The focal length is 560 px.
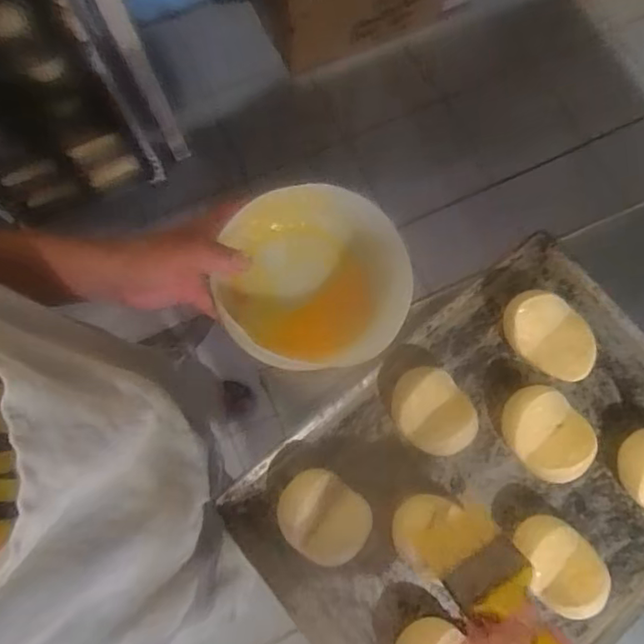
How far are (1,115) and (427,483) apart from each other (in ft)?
3.503

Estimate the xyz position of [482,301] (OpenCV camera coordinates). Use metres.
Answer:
(0.172, -0.022, 0.593)

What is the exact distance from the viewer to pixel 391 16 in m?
1.477

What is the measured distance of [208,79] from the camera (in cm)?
170.1

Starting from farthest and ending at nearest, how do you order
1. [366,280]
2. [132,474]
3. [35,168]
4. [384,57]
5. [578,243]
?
[384,57] → [35,168] → [578,243] → [366,280] → [132,474]

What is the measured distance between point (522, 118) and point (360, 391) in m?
1.443

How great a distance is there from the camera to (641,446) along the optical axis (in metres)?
0.530

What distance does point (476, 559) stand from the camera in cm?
45.2

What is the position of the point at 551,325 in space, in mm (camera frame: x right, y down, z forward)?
(228, 3, 550)

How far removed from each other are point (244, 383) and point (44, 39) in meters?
0.833

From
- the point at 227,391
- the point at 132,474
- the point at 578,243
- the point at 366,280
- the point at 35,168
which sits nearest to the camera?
the point at 132,474

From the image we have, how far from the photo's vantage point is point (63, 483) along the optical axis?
0.259 m

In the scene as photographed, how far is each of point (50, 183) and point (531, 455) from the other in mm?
1215

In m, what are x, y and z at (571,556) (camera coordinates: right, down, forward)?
(0.227, 0.213, 0.513)

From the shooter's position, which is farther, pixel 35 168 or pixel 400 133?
pixel 400 133

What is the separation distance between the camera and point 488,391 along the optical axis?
0.577 meters

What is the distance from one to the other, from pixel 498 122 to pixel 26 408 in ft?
5.691

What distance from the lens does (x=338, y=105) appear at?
153.7 cm

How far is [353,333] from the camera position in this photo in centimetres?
50.1

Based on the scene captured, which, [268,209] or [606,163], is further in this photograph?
[606,163]

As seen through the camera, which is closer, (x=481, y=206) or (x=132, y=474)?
(x=132, y=474)

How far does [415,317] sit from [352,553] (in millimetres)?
239

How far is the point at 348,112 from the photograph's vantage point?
154.4 centimetres
